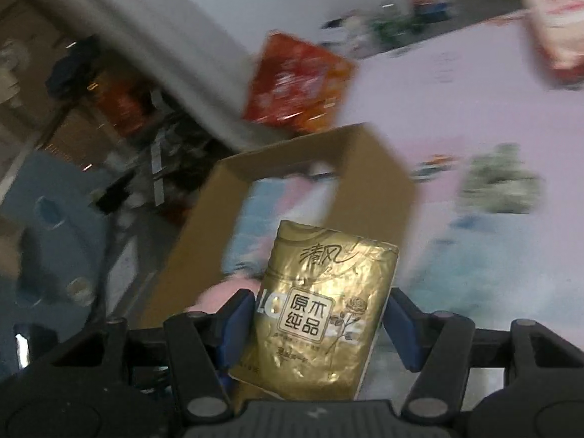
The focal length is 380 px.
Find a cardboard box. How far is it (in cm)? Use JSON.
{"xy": [362, 164], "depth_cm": 33.2}
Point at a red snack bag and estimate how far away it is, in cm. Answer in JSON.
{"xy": [297, 84], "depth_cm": 151.4}
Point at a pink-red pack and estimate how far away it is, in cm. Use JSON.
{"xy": [574, 28], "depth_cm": 31.2}
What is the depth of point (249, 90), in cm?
150.5
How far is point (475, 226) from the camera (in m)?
0.237
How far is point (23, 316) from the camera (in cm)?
176.9
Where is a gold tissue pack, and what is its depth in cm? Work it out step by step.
Location: (327, 305)
Edge pixels: (257, 296), (375, 333)
Size in the image = √((375 − 257)² + (333 − 296)²) = 124 px
Real size ≈ 3.9 cm
Distance from the camera = focal length × real size ÷ size in the image = 380 × 3.9 ÷ 124 = 12.0 cm
